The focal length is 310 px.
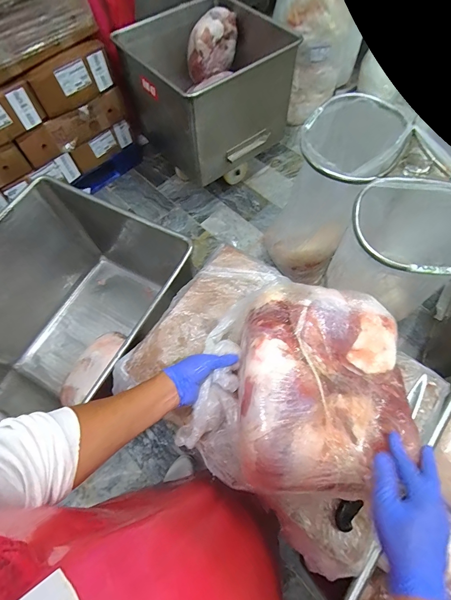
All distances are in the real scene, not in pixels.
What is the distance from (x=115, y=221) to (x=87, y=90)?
22.06 inches

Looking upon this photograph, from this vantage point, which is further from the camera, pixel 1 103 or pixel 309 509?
pixel 1 103

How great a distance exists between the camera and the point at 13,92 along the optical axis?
3.970 ft

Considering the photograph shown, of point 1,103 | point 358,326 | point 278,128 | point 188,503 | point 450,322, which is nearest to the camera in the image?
point 188,503

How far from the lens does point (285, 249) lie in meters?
1.32

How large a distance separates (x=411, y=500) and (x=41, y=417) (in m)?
0.46

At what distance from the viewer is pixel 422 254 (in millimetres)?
1003

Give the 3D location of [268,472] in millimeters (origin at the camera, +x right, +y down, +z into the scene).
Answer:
(59, 239, 433)

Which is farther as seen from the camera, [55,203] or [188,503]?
[55,203]

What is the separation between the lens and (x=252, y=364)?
489 millimetres

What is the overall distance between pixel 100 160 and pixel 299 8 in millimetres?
1187

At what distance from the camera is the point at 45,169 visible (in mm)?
1536

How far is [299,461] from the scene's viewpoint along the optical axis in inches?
17.03

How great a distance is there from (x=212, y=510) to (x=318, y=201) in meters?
0.95

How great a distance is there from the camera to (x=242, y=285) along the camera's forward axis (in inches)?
29.32

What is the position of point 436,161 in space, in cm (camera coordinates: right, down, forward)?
(55.6, -36.5, 82.6)

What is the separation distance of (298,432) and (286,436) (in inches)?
0.73

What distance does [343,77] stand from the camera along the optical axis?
5.765 ft

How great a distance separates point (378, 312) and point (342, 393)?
16.0 centimetres

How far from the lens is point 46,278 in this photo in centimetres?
127.2

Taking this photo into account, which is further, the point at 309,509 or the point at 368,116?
the point at 368,116

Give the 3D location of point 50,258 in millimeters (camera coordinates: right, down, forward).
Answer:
(-695, -164, 1248)

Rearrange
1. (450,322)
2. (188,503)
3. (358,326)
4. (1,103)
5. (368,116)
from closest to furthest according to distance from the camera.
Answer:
1. (188,503)
2. (358,326)
3. (368,116)
4. (450,322)
5. (1,103)
